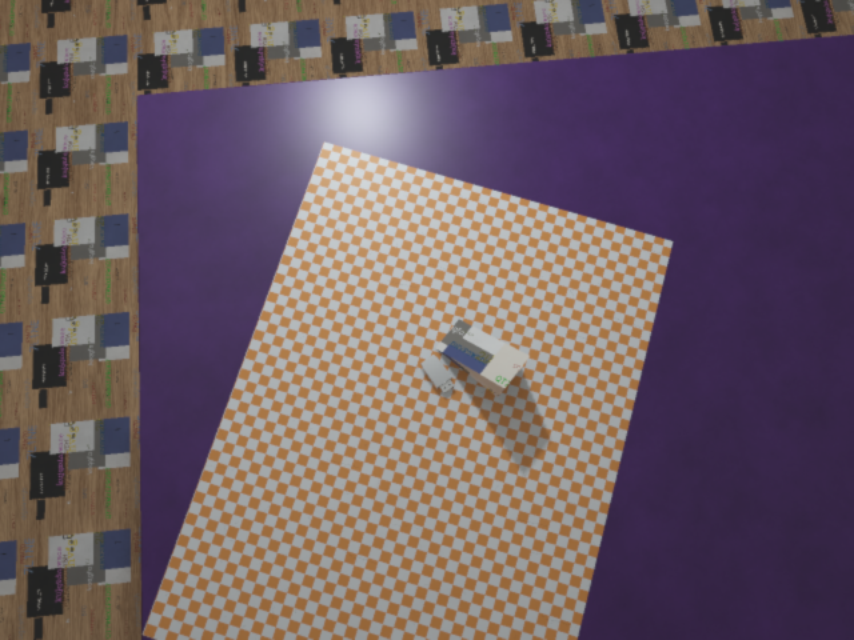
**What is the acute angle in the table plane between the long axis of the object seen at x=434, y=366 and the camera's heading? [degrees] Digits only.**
37

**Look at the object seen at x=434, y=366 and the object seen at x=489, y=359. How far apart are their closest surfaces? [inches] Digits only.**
0.3

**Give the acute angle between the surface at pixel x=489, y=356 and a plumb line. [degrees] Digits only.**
52

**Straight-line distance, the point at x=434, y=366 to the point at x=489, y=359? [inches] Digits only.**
2.6

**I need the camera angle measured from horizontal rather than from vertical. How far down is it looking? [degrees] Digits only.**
76

